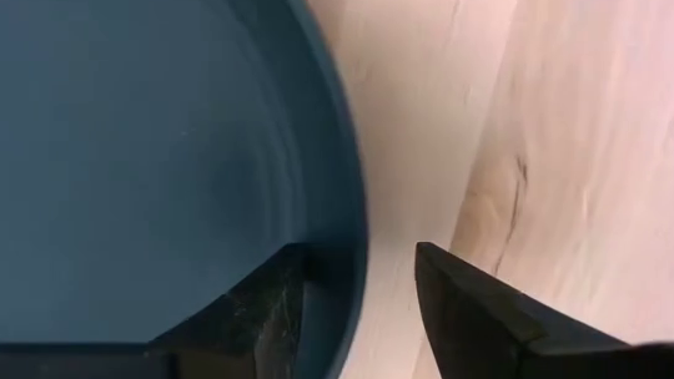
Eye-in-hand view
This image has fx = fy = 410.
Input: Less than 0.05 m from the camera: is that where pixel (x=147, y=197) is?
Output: no
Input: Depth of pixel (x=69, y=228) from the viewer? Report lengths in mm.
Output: 121 mm, roughly.
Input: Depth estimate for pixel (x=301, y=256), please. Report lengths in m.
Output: Roughly 0.098 m.
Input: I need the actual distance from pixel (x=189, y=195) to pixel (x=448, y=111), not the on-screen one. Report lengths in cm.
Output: I'd say 7.5 cm.
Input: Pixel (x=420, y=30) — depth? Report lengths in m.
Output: Looks like 0.100 m.
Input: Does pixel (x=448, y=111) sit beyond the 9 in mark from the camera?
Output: no
